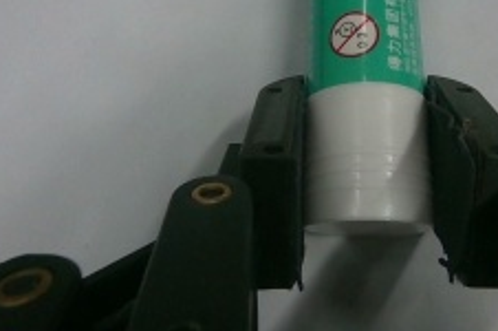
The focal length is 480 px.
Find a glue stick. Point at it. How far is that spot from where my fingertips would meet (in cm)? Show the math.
Where the fingertips would meet: pixel (362, 129), depth ≈ 11.2 cm
Glue stick: pixel (366, 173), depth ≈ 7.6 cm
Forward = object depth - fingertip depth = 7.6 - 11.2 = -3.6 cm
Right of the fingertips ≈ -0.3 cm
Down from the fingertips ≈ 0.5 cm
Total distance = sqrt(forward^2 + right^2 + down^2) = sqrt((-3.6)^2 + (-0.3)^2 + 0.5^2) = 3.6 cm
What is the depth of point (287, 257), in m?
0.071
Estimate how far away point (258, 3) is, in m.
0.123
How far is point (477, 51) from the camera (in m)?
0.117
